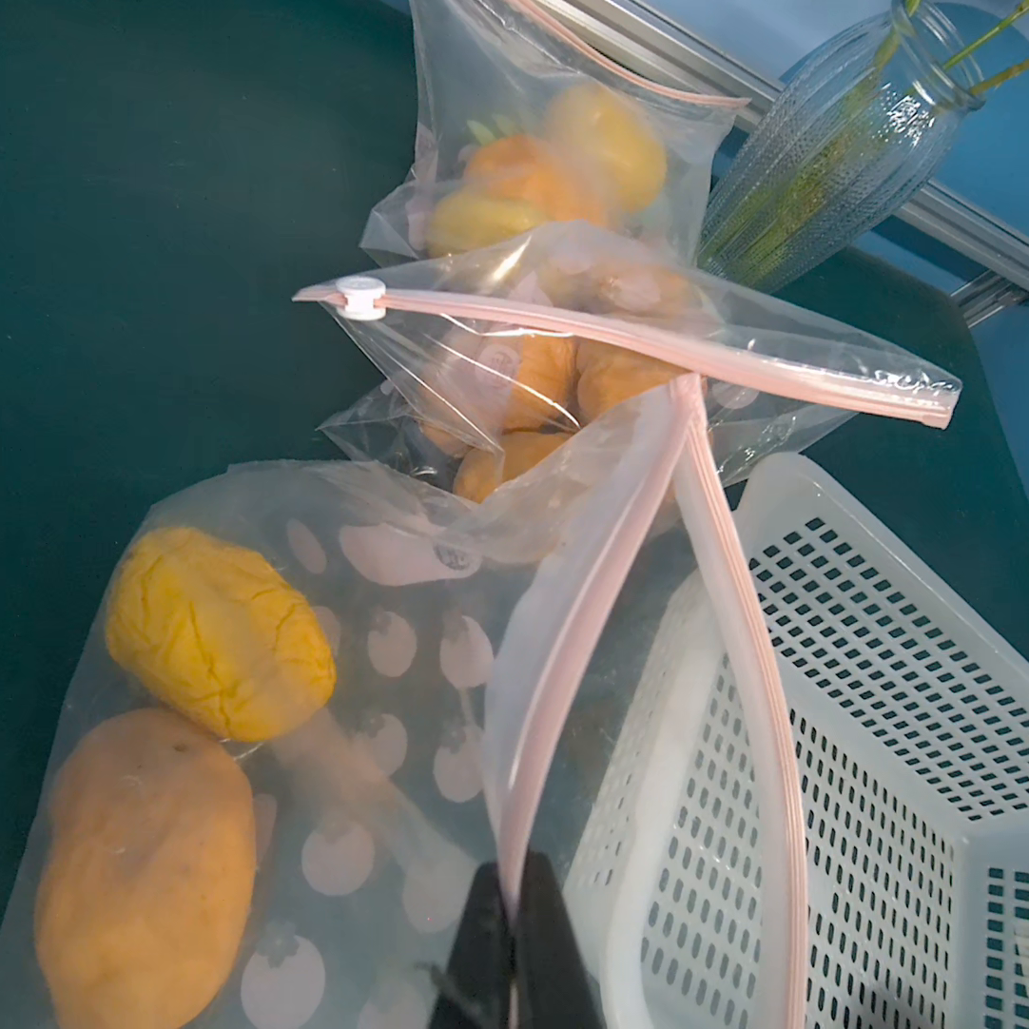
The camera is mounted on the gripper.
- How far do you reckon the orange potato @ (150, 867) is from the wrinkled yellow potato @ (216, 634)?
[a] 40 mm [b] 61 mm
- [b] 61 mm
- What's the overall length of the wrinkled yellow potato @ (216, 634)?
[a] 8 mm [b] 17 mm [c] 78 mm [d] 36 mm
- [c] 78 mm
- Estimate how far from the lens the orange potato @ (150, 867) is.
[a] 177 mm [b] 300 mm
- [a] 177 mm
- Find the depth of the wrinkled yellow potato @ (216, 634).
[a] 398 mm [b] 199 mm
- [b] 199 mm
